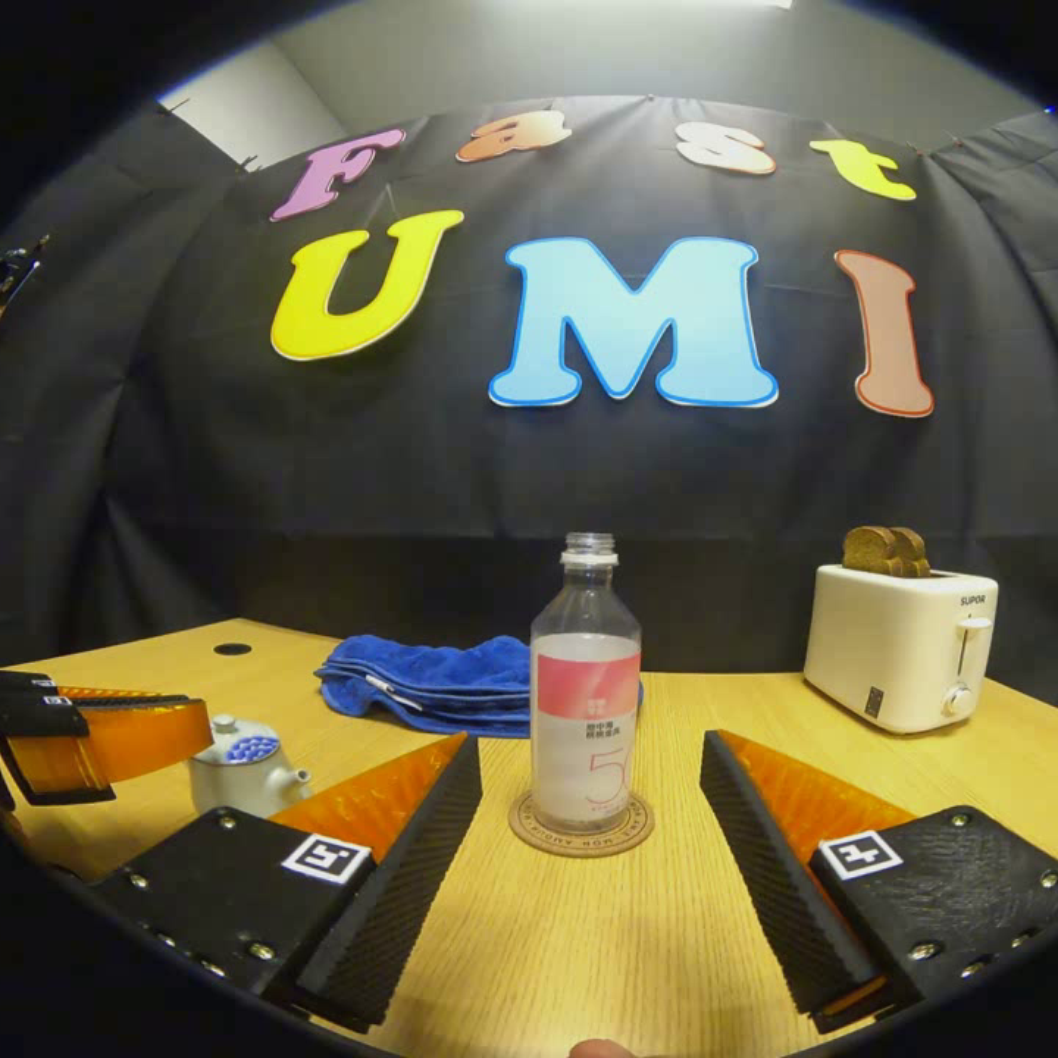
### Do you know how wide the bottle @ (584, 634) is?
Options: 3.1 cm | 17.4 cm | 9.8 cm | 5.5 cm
5.5 cm

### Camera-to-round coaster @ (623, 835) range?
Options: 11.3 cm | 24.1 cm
24.1 cm

